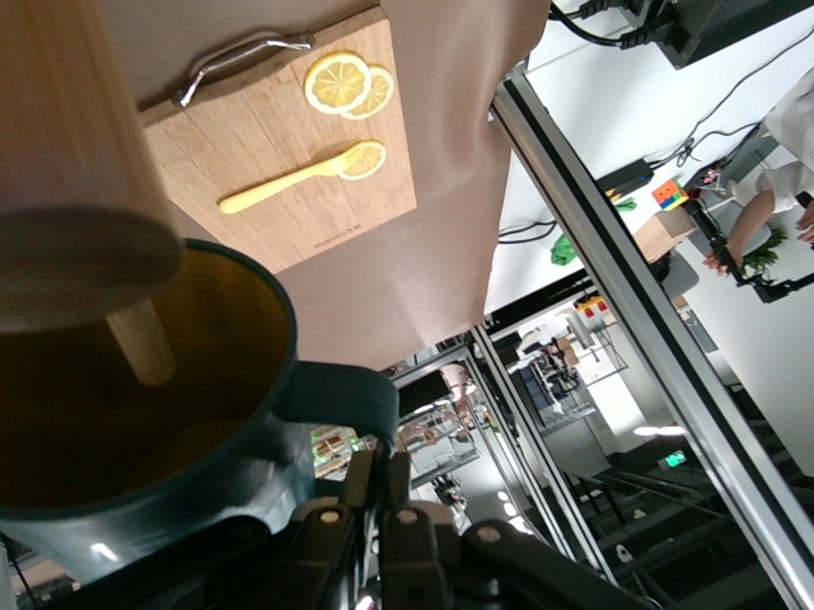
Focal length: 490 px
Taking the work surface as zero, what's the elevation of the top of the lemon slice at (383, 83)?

2.6 cm.

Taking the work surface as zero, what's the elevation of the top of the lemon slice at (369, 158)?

2.8 cm.

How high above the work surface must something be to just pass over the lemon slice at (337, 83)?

2.9 cm.

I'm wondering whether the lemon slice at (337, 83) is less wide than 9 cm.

Yes.

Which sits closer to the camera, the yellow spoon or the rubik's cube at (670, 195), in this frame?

The yellow spoon.

